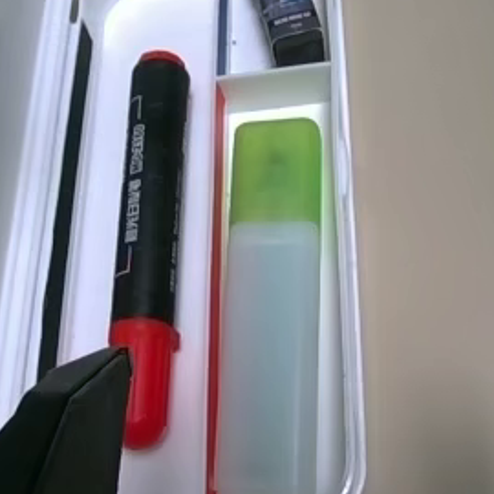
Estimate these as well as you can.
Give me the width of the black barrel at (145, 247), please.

1.7 cm

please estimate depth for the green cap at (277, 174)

Roughly 21.5 cm from the viewpoint.

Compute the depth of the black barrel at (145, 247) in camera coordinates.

Somewhere near 20.5 cm.

